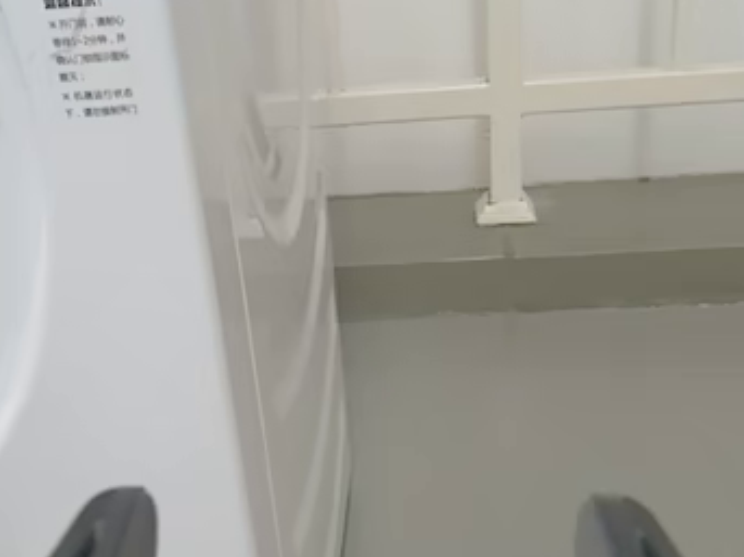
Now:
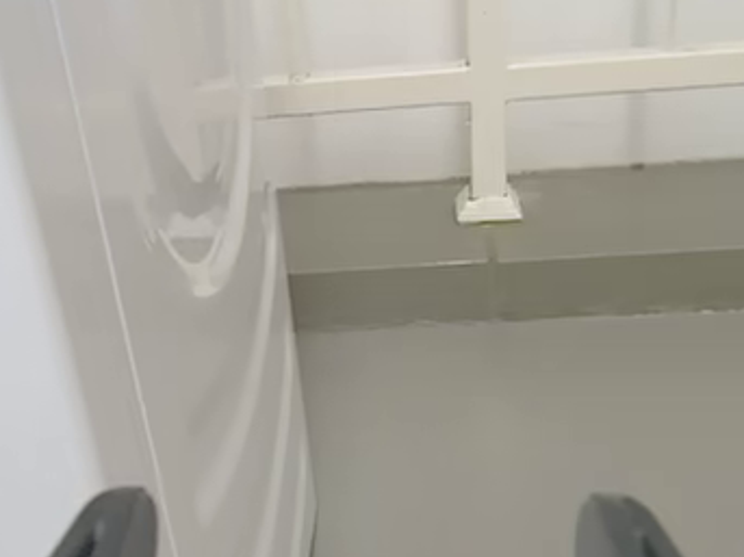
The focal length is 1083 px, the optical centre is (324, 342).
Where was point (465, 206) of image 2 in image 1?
[484, 210]
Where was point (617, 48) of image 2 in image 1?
[625, 68]
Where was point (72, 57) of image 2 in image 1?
[212, 35]
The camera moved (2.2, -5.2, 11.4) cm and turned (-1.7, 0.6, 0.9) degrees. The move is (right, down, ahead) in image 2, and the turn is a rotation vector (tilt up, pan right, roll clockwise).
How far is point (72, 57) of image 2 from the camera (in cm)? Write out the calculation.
Same point in image 1: (212, 35)
Lens distortion: small
With the camera's turn undone = (212, 35) rotated by (1.7, -0.6, -0.9) degrees = (194, 2)
Shift in x = 194 - 72 = 122 px
Pixels from centre = 194 - 324 = -130 px
Depth = (focal length * move right - pixels from centre * move ahead) / shift = (1083 * 2.2 - (-130) * 11.4) / 122 = (2382.6 - (-1482)) / 122 = 3864.6 / 122 = 31.7 cm
